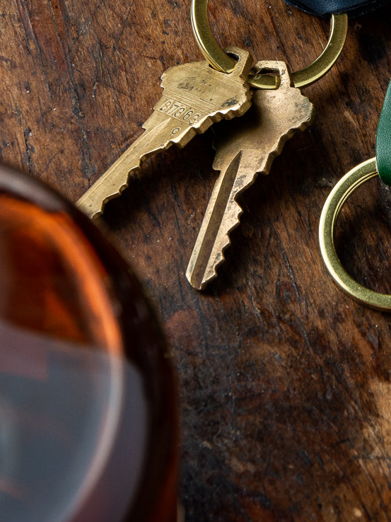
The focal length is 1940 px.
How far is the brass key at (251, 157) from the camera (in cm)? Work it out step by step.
Opposite edges: (291, 86), (186, 275)
True size: about 4.5 cm
Apparent size = sqrt((291 - 186)^2 + (275 - 86)^2) = 216 px
Depth = focal length * true size / apparent size = 1940 * 4.5 / 216 = 40.4 cm
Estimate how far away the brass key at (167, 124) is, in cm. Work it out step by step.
Opposite edges: (76, 204), (247, 84)
True size: about 4.3 cm
Apparent size = sqrt((247 - 76)^2 + (204 - 84)^2) = 209 px
Depth = focal length * true size / apparent size = 1940 * 4.3 / 209 = 39.9 cm
